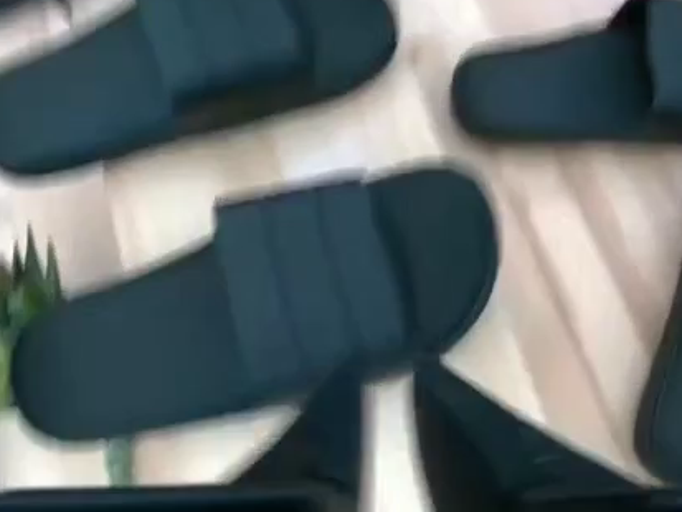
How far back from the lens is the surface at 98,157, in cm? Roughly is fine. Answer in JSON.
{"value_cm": 31}
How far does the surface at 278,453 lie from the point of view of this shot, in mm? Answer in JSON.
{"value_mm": 65}
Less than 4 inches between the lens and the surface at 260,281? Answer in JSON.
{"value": false}
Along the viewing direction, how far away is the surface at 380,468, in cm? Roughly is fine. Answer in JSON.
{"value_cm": 40}
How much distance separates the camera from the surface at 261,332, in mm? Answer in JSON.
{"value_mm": 227}
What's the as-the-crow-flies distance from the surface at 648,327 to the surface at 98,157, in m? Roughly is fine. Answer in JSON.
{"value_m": 0.40}
